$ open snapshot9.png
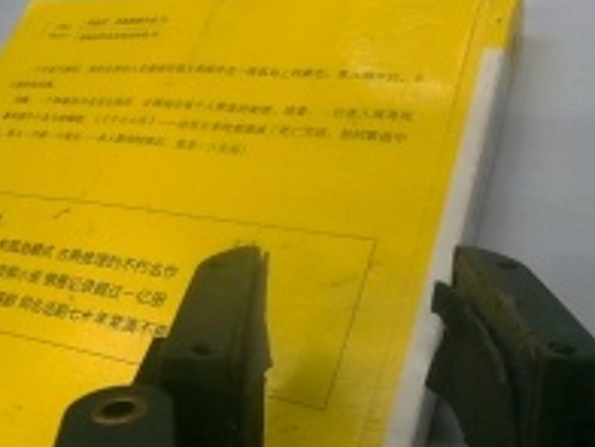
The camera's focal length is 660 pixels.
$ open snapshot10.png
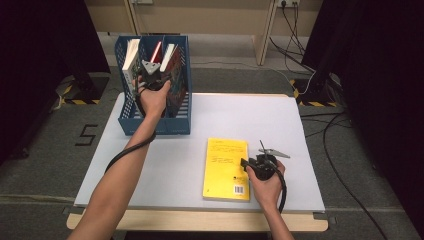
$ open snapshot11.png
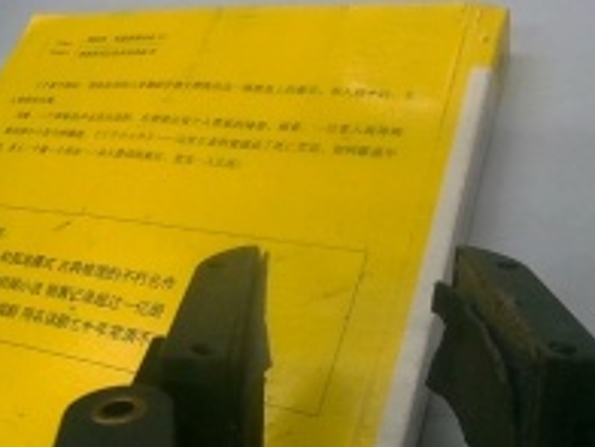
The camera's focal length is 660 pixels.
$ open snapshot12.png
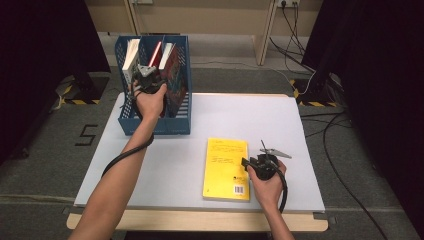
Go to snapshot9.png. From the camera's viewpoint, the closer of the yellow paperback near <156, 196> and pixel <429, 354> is pixel <429, 354>.
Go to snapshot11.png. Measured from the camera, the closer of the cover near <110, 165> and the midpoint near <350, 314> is the midpoint.
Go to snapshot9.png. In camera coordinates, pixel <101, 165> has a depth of 15.7 centimeters.
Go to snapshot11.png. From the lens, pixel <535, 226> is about 13.8 centimeters away.
